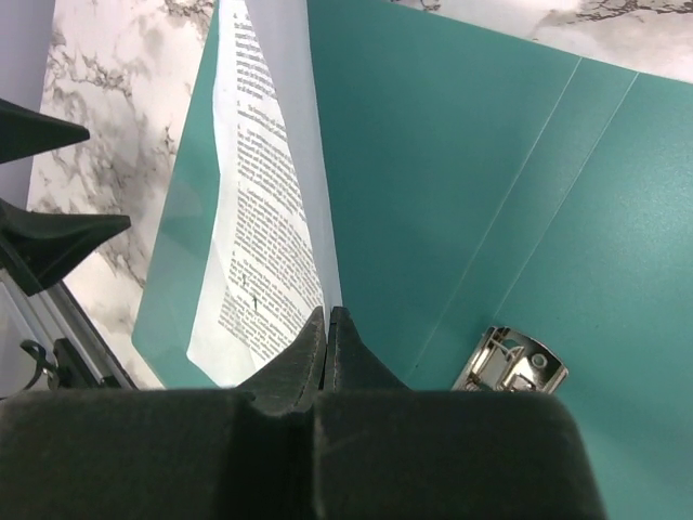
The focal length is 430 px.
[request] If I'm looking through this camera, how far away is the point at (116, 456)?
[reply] 3.1 cm.
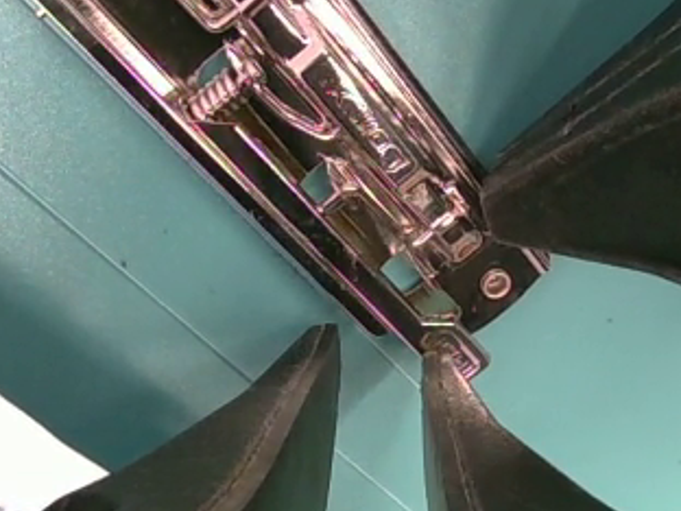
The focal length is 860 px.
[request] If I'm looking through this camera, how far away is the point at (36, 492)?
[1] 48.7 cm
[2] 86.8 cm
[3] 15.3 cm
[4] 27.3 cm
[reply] [3]
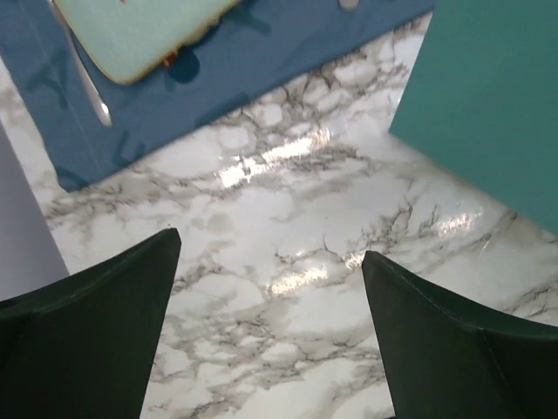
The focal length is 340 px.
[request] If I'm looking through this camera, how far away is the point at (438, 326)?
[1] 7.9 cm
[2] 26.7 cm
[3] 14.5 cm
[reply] [1]
